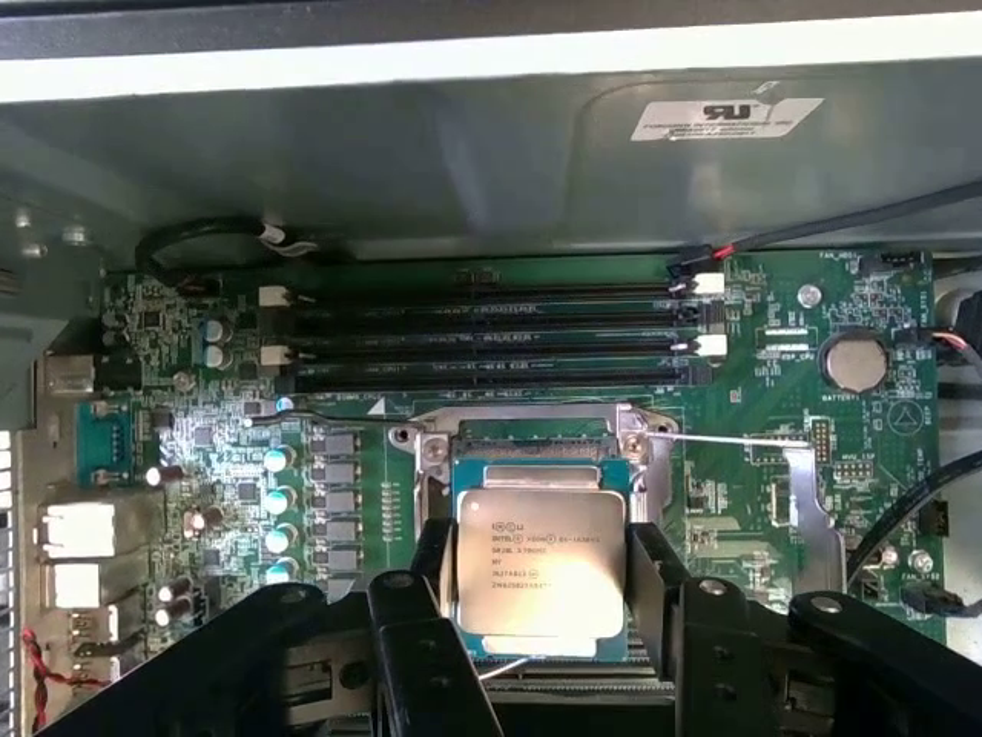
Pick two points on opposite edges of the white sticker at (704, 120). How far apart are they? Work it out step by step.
True size ≈ 3.0 cm
Opposite edges: (638, 122), (804, 117)
Apparent size = √((804 − 638)² + (122 − 117)²) = 166 px
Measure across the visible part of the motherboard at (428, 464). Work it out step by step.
True size ≈ 30.7 cm
Opposite edges: (69, 477), (937, 446)
Apparent size = √((937 − 69)² + (477 − 446)²) = 869 px
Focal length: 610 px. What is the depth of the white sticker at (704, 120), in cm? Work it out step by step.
Depth = focal length × true size ÷ apparent size = 610 × 3.0 ÷ 166 = 11.0 cm
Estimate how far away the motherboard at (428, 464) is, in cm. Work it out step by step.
Depth = focal length × true size ÷ apparent size = 610 × 30.7 ÷ 869 = 21.6 cm
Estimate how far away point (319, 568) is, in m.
0.22
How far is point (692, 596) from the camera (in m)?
0.10
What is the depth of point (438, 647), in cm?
8.5
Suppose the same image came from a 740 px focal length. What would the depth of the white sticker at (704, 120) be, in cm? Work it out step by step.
Depth = focal length × true size ÷ apparent size = 740 × 3.0 ÷ 166 = 13.4 cm
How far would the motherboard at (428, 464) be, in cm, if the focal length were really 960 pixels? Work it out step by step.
Depth = focal length × true size ÷ apparent size = 960 × 30.7 ÷ 869 = 33.9 cm
